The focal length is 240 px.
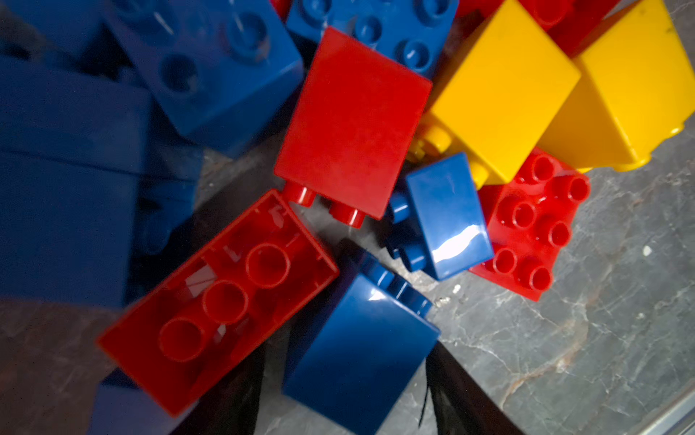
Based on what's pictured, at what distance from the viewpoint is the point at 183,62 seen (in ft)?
0.171

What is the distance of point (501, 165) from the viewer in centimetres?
7.1

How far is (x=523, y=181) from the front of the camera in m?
0.085

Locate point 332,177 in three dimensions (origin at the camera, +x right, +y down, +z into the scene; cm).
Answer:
(-0.3, -0.9, 6.5)

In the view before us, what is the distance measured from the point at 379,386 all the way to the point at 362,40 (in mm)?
95

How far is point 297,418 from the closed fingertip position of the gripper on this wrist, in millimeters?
36

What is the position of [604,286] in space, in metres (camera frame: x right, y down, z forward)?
(0.126, 0.033, 0.118)

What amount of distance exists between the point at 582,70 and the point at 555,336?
4.27 inches

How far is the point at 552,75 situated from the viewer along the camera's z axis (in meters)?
0.071

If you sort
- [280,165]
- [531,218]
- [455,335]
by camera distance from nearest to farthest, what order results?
[280,165] → [531,218] → [455,335]

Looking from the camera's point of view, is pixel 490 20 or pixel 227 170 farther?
pixel 227 170

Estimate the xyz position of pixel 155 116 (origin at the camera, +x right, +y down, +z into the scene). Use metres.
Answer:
(-0.047, -0.023, 0.060)

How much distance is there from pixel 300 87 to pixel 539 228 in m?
0.093

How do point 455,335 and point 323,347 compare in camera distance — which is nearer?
point 323,347

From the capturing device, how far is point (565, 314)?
0.381 feet

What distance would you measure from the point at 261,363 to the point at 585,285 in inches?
5.94

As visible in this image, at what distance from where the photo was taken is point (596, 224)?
11.5 centimetres

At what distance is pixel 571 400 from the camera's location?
0.120 metres

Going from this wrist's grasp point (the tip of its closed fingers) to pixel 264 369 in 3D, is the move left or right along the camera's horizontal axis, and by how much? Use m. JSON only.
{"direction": "left", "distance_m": 0.033}

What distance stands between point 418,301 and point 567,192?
0.212 feet

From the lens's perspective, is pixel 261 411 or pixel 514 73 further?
pixel 261 411

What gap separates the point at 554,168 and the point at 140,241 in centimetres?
12.9

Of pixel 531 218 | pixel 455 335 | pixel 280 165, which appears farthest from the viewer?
pixel 455 335

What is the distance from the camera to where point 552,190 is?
88 mm

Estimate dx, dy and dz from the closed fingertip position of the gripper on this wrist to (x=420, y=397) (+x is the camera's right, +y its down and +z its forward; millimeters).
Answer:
(34, 26, 14)

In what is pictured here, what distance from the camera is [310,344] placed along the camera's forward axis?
6.9 cm

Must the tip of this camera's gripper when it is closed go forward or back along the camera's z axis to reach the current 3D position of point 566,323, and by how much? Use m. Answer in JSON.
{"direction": "forward", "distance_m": 0.021}
